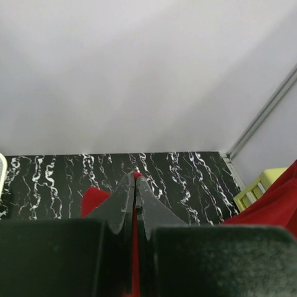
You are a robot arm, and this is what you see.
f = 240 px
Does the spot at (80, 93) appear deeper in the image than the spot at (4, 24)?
yes
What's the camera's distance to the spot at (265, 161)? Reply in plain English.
Looks like 98cm.
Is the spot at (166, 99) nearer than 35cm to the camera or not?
no
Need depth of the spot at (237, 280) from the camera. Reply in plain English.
The camera is 3cm from the spot at (237, 280).
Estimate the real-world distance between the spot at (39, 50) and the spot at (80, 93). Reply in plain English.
roughly 16cm
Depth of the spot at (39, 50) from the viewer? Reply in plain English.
The depth is 55cm.
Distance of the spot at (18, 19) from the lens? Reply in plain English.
The depth is 49cm.
